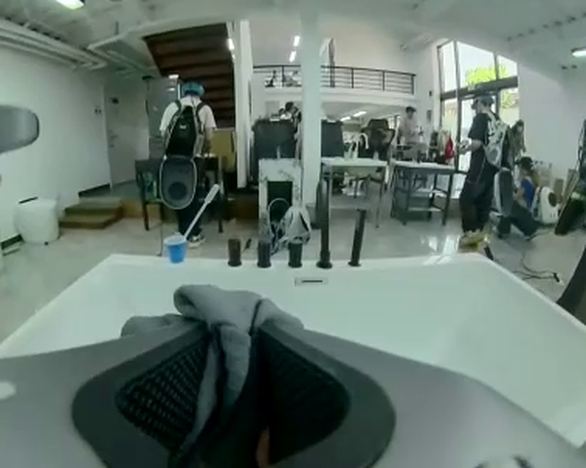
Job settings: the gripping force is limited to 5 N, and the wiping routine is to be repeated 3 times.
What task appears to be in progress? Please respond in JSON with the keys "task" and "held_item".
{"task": "wiping or cleaning a bathtub", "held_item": "grey cloth"}
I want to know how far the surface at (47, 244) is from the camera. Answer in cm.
175
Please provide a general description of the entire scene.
The view shows a gripper holding a grey cloth in front of a white bathtub with black fixtures along its far edge. Behind it is a bright, white-walled indoor space with desks, chairs, a staircase and an upper level with a railing. Several people are present in the background, some of them wearing backpacks.
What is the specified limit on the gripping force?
5 N
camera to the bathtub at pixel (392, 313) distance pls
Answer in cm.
83
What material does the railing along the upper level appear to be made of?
Dark metal
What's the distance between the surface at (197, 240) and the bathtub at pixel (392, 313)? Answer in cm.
186
